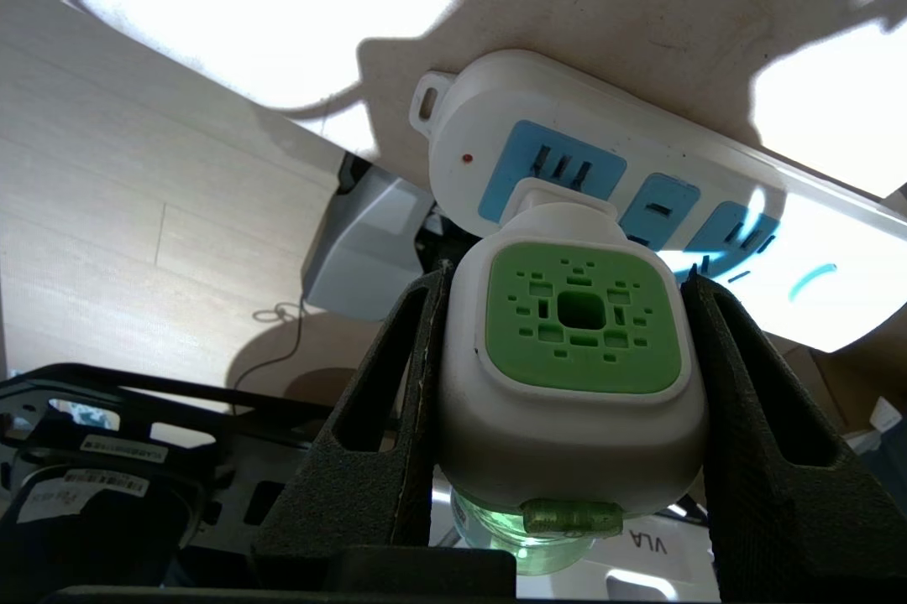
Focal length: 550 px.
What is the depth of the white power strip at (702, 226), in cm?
20.8
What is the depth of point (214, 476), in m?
0.345
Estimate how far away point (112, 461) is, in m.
0.318
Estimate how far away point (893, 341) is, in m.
1.286
